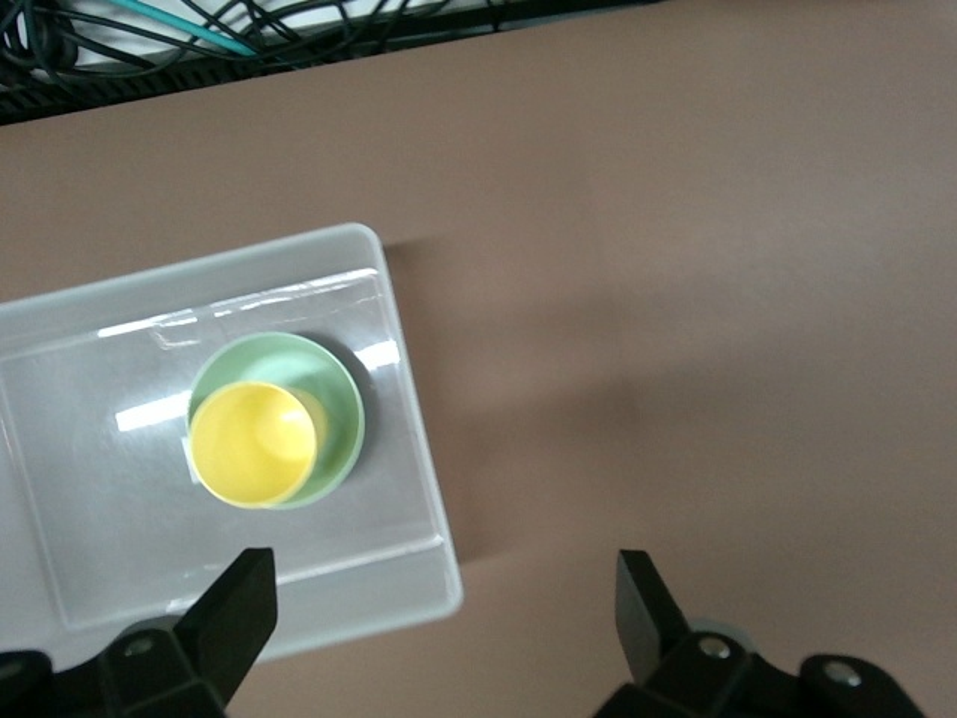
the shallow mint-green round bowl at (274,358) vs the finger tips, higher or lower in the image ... higher
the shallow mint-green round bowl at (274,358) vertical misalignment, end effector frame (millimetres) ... up by 44
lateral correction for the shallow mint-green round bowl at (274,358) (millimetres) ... left by 144
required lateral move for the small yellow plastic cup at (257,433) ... left
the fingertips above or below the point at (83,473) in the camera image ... below
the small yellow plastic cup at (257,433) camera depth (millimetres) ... 424
